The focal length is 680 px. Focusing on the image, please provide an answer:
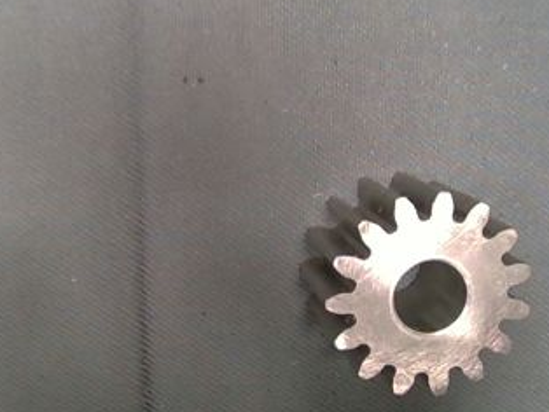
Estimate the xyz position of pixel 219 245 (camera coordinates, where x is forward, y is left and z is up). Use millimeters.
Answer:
(152, 13, -9)

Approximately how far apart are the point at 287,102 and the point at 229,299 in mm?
46

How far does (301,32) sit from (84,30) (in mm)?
46

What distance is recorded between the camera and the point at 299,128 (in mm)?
151

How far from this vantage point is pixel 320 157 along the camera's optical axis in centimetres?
15.3

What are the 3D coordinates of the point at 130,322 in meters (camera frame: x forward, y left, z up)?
(0.152, 0.033, -0.026)

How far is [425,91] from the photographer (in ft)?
0.506

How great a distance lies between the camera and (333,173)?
15.4 centimetres

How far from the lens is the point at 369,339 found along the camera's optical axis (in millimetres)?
136

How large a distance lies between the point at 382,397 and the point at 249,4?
0.318 feet

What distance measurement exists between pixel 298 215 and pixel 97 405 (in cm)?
6.3

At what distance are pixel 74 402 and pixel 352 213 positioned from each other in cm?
7.6

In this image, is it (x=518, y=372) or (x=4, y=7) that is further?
(x=518, y=372)

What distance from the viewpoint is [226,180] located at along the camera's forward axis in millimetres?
150

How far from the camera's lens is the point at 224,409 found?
0.160 metres

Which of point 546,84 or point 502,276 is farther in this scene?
point 546,84

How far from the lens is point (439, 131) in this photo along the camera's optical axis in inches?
6.17

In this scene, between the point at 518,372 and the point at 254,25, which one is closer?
the point at 254,25

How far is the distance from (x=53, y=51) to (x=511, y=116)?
0.103m

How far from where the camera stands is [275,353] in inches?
6.29

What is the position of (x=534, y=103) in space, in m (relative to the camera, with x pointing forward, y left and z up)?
(0.159, -0.059, 0.024)
